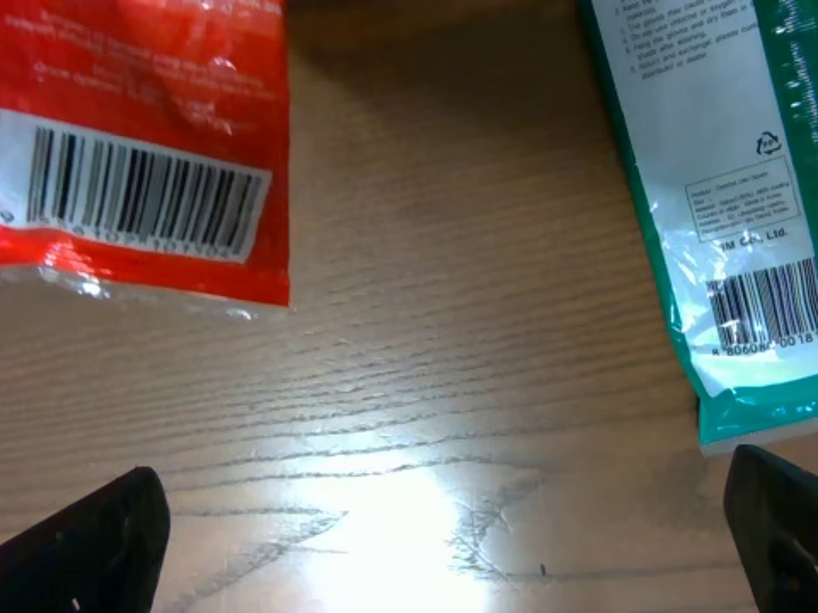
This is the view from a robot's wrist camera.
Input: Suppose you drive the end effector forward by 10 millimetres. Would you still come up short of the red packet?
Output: Yes
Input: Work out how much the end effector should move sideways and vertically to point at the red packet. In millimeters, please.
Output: I'd say 59 millimetres left and 62 millimetres up.
